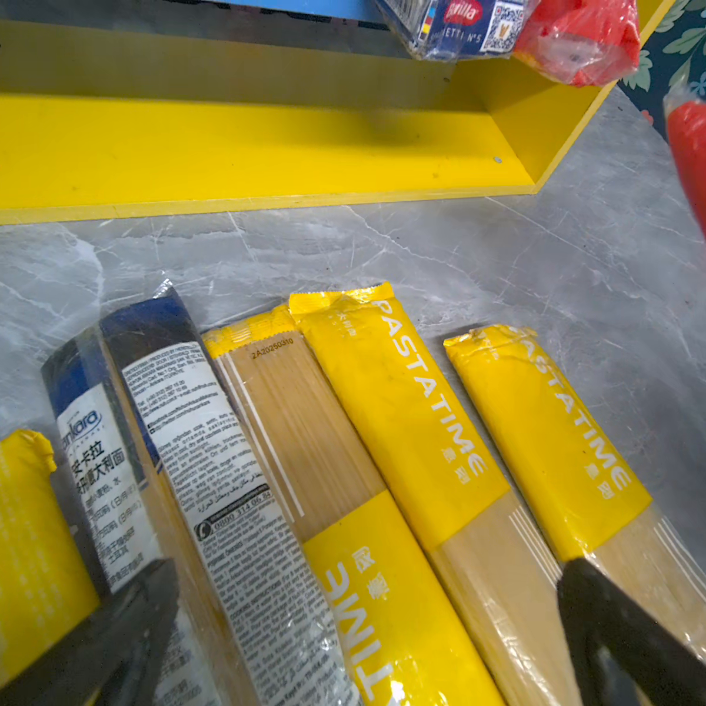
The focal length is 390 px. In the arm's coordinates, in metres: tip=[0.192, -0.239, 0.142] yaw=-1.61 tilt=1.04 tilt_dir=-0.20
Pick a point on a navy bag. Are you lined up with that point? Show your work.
Navy bag: pixel (123, 440)
Going straight down, the gripper lands at: (313, 599)
Gap right in the picture ≈ -0.092 m
Gap up in the picture ≈ 0.061 m
Picture right, in the arm's axes = (cos(yaw), sin(yaw)) = (cos(-1.61), sin(-1.61)) = (-0.039, -0.999)
Picture up, in the arm's axes = (-sin(yaw), cos(yaw)) = (0.999, -0.039)
Move = gap right * picture right + gap up * picture up = -0.092 * (-0.039, -0.999) + 0.061 * (0.999, -0.039) = (0.065, 0.090) m
Target = tip + move = (0.192, -0.239) + (0.065, 0.090) = (0.257, -0.149) m
Length of the move = sqrt(0.065^2 + 0.090^2) = 0.111 m
Lined up (within 0.02 m)? 0.111 >= 0.02, so no
